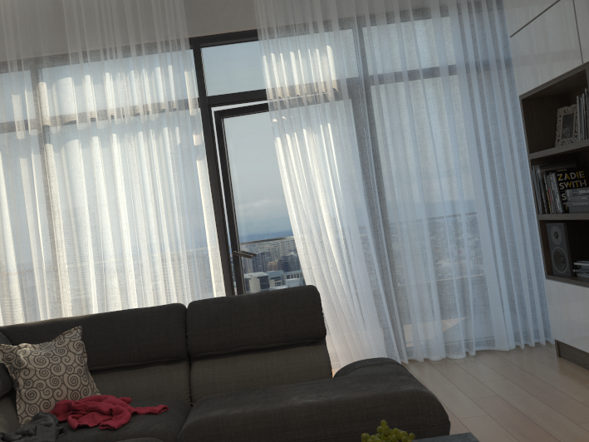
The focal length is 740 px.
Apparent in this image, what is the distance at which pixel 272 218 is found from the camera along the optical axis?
5.51 m

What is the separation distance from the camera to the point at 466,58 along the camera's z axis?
5.18 metres

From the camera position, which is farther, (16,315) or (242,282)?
(242,282)

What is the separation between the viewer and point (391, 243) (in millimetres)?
5207

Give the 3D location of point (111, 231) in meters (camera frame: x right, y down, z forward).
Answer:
(-1.25, 0.07, 5.03)

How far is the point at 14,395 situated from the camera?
3203 mm

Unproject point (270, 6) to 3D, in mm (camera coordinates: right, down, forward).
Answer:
(-167, -1487, 5041)

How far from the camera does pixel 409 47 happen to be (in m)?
5.17

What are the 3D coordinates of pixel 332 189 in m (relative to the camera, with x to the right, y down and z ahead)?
(0.27, -0.22, 5.14)

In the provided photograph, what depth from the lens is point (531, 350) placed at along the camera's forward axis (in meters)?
5.11

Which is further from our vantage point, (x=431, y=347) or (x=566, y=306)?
(x=431, y=347)

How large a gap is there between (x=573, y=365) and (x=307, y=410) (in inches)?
96.2

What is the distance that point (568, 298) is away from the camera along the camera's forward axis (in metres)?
4.46

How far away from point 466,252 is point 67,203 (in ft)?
9.05

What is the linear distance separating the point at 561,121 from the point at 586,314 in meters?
1.27

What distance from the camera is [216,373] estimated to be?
3.36 m

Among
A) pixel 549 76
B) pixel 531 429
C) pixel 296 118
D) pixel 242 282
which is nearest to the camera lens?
pixel 531 429

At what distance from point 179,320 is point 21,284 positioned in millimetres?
2007

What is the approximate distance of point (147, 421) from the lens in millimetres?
2808

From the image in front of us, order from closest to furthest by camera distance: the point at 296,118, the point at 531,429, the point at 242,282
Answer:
the point at 531,429
the point at 296,118
the point at 242,282

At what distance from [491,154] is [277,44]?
1672 mm

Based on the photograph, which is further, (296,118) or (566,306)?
(296,118)

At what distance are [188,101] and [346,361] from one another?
204 cm
